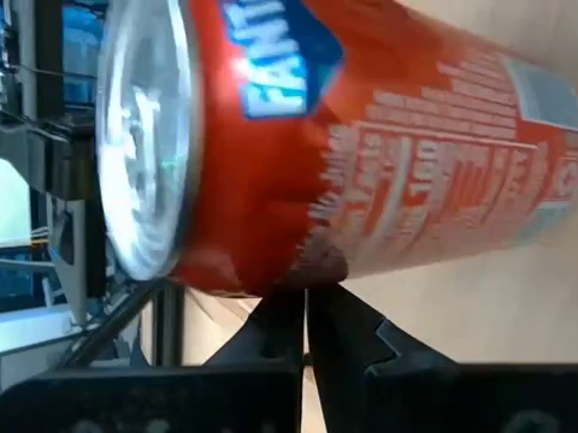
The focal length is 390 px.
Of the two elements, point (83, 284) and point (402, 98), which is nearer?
point (402, 98)

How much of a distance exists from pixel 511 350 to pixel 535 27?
10.9 centimetres

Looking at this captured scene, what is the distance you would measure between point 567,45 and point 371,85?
0.091 meters

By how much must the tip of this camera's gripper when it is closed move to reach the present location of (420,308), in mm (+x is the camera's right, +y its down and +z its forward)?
(49, 20, 57)

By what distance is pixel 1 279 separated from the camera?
2862 millimetres

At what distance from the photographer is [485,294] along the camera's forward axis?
5.70 inches

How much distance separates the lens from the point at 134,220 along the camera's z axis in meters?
0.086

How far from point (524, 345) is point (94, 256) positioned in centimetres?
86.2

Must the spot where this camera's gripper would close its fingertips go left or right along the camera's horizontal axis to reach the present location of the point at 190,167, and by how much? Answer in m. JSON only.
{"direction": "left", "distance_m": 0.023}

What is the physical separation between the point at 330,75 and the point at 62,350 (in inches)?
126.28

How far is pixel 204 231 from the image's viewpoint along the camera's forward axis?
0.070 metres

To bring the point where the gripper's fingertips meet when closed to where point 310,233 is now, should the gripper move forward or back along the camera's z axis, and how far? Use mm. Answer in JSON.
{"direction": "back", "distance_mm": 36}

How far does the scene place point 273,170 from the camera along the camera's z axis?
0.214ft

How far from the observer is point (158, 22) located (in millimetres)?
72

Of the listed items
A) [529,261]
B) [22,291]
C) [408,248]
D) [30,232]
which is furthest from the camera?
[22,291]

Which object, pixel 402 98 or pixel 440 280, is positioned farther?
pixel 440 280

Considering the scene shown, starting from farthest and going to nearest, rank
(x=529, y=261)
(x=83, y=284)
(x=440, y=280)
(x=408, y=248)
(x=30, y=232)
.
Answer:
1. (x=30, y=232)
2. (x=83, y=284)
3. (x=440, y=280)
4. (x=529, y=261)
5. (x=408, y=248)

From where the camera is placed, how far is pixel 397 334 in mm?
69

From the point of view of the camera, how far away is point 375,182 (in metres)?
0.074

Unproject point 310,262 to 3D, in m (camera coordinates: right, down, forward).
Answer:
(0.004, 0.009, 0.079)

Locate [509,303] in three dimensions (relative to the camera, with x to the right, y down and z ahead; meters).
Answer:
(0.077, 0.030, 0.138)

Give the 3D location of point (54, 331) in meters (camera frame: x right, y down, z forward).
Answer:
(-1.760, 0.862, 2.842)

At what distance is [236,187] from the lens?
0.066 m

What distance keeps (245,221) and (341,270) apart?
0.029 meters

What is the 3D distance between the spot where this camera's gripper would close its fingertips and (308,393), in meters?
0.222

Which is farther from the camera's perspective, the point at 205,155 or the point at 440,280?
the point at 440,280
